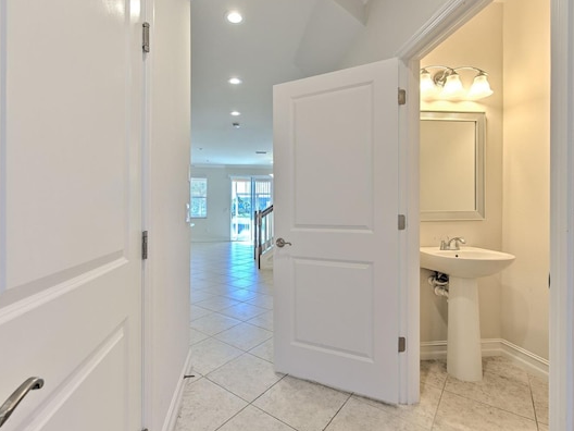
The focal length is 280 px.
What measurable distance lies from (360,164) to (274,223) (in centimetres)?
72

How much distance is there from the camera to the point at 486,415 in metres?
1.69

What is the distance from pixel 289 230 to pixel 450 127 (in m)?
1.61

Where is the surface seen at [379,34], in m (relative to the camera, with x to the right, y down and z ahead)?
(0.63, -1.25, 1.97)

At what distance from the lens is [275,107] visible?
2.01m

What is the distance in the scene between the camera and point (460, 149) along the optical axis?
2.38 metres

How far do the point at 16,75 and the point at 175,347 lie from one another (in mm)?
1487

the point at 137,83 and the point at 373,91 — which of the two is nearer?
the point at 137,83

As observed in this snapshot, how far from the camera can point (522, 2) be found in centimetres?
222

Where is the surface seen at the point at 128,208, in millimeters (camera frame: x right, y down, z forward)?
(-529, -24, 883)

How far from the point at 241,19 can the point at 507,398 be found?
3179mm

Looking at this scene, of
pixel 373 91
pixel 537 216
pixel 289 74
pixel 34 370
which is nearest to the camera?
pixel 34 370

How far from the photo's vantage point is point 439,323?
7.60 feet

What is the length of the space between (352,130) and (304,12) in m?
1.11

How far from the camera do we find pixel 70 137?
56cm

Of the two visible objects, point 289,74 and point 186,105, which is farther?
point 289,74

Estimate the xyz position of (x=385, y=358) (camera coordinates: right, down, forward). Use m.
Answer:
(0.58, 0.85, 1.72)

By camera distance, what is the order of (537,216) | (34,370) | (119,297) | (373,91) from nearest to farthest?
(34,370)
(119,297)
(373,91)
(537,216)

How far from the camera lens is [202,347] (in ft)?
7.59

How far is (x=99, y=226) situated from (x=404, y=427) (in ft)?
5.84

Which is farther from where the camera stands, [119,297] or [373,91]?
[373,91]

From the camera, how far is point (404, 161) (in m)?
1.67

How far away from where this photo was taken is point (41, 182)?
48cm
